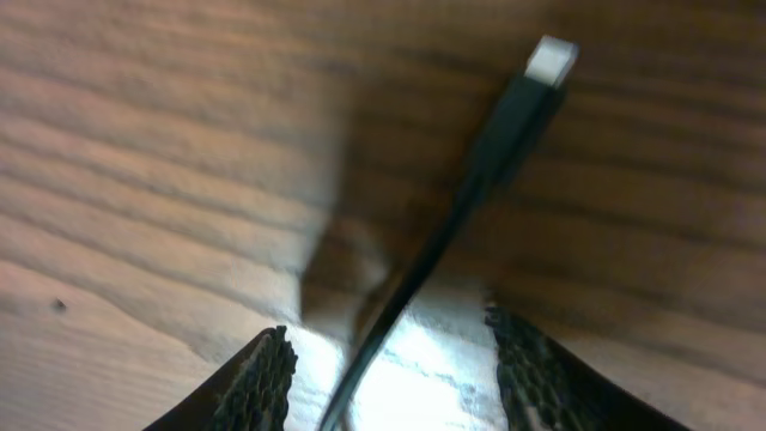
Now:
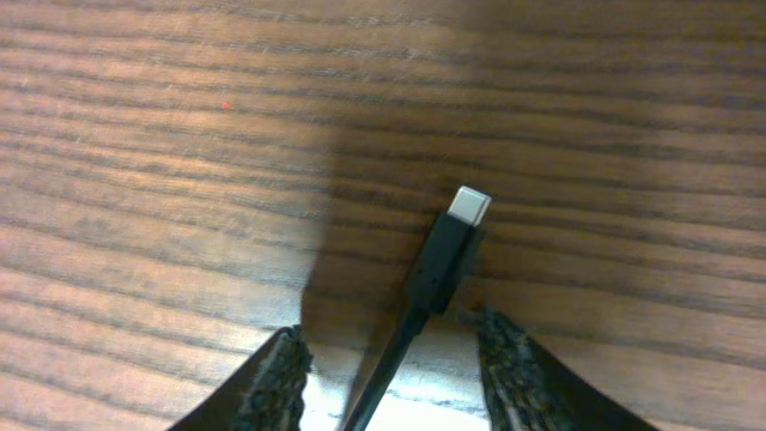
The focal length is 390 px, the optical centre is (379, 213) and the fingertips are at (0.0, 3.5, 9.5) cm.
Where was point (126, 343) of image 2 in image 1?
[164, 212]
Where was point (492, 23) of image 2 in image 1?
out of view
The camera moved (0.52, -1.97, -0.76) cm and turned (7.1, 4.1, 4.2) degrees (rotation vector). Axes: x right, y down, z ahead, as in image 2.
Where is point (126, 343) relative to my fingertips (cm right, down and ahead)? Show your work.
In image 1: (164, 212)
Lens distortion: small
Corrected for the turn = (164, 212) rotated by (-7.1, -4.1, -4.2) degrees = (126, 279)
Disparity in y = 279 - 343 = -64 px
Pixels from centre = 279 - 213 = 66 px
Depth = (focal length * move down - pixels from centre * move ahead) / disparity = (390 * (-1.97) - 66 * (-0.76)) / (-64) = (-768.3 - (-50.16)) / (-64) = -718.14 / (-64) = 11.2 cm
Right of the camera = (x - centre x) * depth / focal length = (126 - 379) * 11.2 / 390 = -7.3 cm
Down from the camera = (y - centre y) * depth / focal length = (343 - 213) * 11.2 / 390 = 3.7 cm
From the fingertips = (right, down, depth) - fingertips = (-7.3, 3.7, 11.2) - (0.0, 3.5, 9.5) = (-7.3, 0.2, 1.7) cm
Between the fingers? no
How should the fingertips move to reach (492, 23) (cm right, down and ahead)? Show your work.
In image 1: out of view, so can't triangulate
Depth: about 8.8 cm
Right of the camera = (x - centre x) * depth / focal length = (492 - 379) * 8.8 / 390 = 2.5 cm
Down from the camera = (y - centre y) * depth / focal length = (23 - 213) * 8.8 / 390 = -4.3 cm
From the fingertips = (right, down, depth) - fingertips = (2.5, -4.3, 8.8) - (0.0, 3.5, 9.5) = (2.5, -7.8, -0.7) cm
Between the fingers? no
